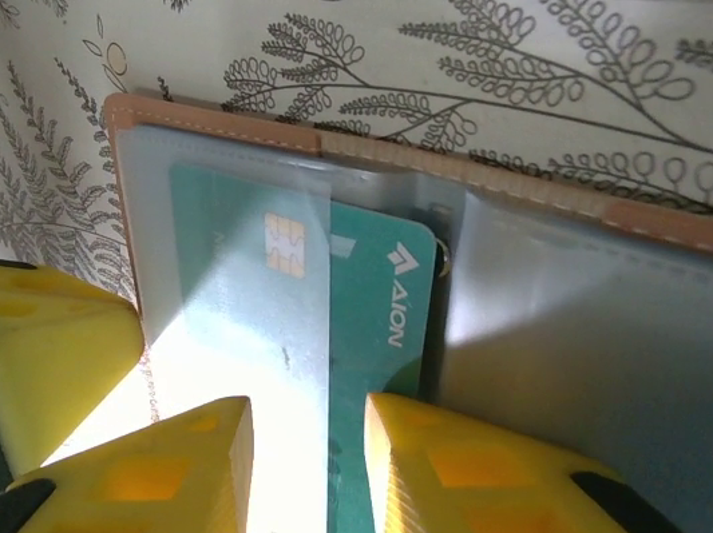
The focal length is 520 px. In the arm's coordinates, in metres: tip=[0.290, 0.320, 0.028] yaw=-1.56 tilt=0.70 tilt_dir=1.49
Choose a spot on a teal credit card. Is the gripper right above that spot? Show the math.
Teal credit card: pixel (377, 302)
Where the gripper would land: (338, 394)
Error right in the image ≈ 0.008 m
Error up in the image ≈ 0.024 m
Image right, in the arm's axes = (cos(yaw), sin(yaw)) = (cos(-1.56), sin(-1.56)) = (0.011, -1.000)
Image up, in the arm's axes = (-sin(yaw), cos(yaw)) = (1.000, 0.011)
Move = error right × image right + error up × image up = 0.008 × (0.011, -1.000) + 0.024 × (1.000, 0.011) = (0.024, -0.008) m
Goal = tip + move = (0.290, 0.320) + (0.024, -0.008) = (0.314, 0.312) m
Distance to move = √(0.024² + (-0.008)²) = 0.025 m
Lined up (within 0.02 m)? 0.025 ≥ 0.02, so no
